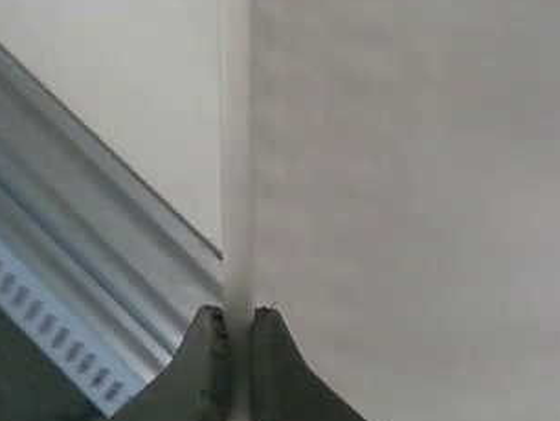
Camera distance of the wall seen at (483,118)? (Unit: millimetres)
238
i need the depth for point (557,375)
(Unit: millimetres)
254
What distance is there between point (489,144) and the wall seen at (483,118)? (Unit: millimetres)
9
Is point (489,144) farther from the camera than point (267,313), or is it the other way around?
point (489,144)
Determine the distance from point (557,375) to point (267,313). (Unit: millimetres)
161
How far back from the lens is point (467,364)? (Unit: millimetres)
248
